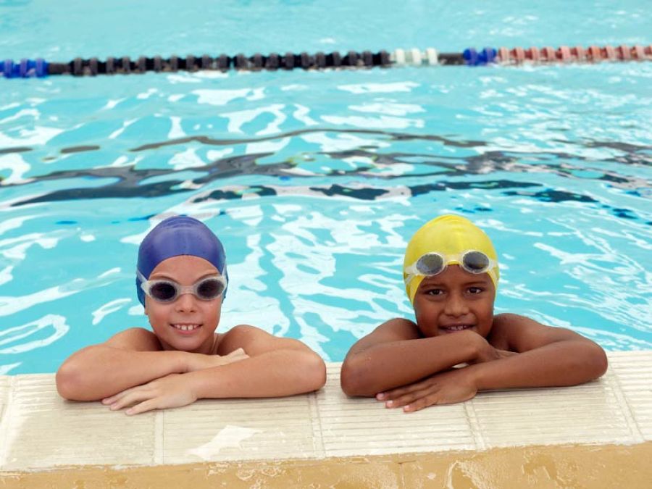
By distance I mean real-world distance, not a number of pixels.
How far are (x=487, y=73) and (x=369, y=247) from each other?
14.4 feet

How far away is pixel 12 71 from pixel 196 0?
346 cm

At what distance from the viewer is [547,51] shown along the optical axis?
33.2 ft

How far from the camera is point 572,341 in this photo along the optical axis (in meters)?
3.27

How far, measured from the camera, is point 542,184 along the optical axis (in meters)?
7.00

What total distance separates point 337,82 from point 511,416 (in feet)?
22.6

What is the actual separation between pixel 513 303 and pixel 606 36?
6.64 m

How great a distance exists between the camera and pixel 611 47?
10.2 metres

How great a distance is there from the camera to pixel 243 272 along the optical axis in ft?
19.2

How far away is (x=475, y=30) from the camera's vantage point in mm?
11367

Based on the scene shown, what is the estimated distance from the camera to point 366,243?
244 inches

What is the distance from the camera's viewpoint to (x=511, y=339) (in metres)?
3.67

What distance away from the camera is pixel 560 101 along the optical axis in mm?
8922

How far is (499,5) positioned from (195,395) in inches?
404

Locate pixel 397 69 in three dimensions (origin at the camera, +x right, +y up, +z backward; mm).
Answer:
(773, 1899, -10000)

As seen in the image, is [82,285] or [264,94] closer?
[82,285]

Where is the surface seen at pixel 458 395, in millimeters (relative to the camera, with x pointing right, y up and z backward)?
(448, -513, -3125)

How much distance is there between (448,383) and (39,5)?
10.7 metres

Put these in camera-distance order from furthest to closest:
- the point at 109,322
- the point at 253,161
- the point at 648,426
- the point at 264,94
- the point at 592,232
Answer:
1. the point at 264,94
2. the point at 253,161
3. the point at 592,232
4. the point at 109,322
5. the point at 648,426

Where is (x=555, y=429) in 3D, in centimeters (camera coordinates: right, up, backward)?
(74, -60, -298)

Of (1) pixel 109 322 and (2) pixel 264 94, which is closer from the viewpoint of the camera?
(1) pixel 109 322

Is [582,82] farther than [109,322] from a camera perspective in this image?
Yes

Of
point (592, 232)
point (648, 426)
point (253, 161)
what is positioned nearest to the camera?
point (648, 426)
